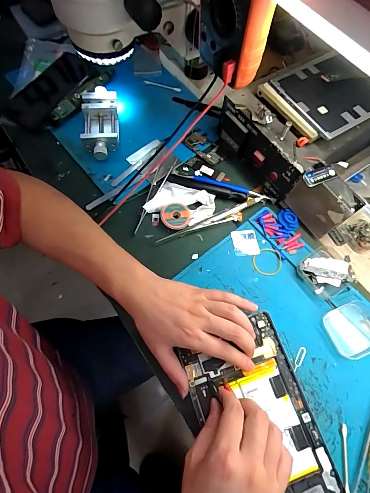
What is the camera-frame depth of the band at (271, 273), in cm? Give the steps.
Opposite edges: (252, 262), (282, 262)
Physical size parallel to the image plane ~ 4.4 cm
Size in pixels = 282 - 252 = 30 px
Focal length ~ 290 px
Distance from the camera = focal length * physical size / size in pixels = 290 * 4.4 / 30 = 42.5 cm
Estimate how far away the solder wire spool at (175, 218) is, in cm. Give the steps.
Opposite edges: (160, 216), (190, 216)
Physical size parallel to the image plane ~ 4.5 cm
Size in pixels = 190 - 160 = 30 px
Distance from the camera = focal length * physical size / size in pixels = 290 * 4.5 / 30 = 43.5 cm
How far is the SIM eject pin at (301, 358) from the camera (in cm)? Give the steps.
Opposite edges: (304, 347), (294, 371)
Physical size parallel to the image plane ~ 3.4 cm
Size in pixels = sqrt((304 - 294)**2 + (371 - 347)**2) = 26 px
Distance from the camera = focal length * physical size / size in pixels = 290 * 3.4 / 26 = 37.9 cm
